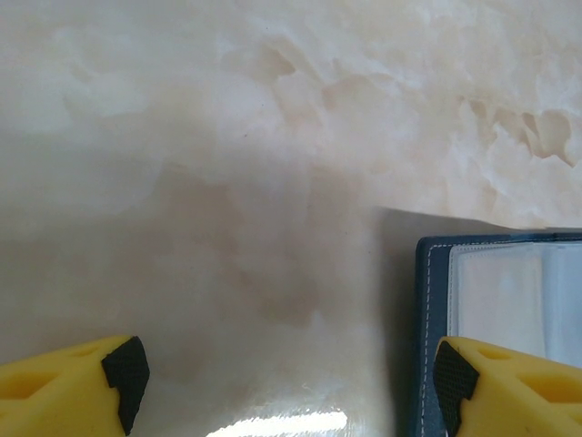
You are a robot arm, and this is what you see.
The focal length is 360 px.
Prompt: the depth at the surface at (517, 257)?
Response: Approximately 6.3 inches.

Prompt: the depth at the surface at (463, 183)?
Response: Approximately 5.9 inches.

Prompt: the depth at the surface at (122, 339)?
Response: Approximately 3.4 inches.

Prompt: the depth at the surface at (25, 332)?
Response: Approximately 3.3 inches.

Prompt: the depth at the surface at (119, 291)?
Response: Approximately 3.7 inches.

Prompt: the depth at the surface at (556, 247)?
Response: Approximately 6.8 inches.

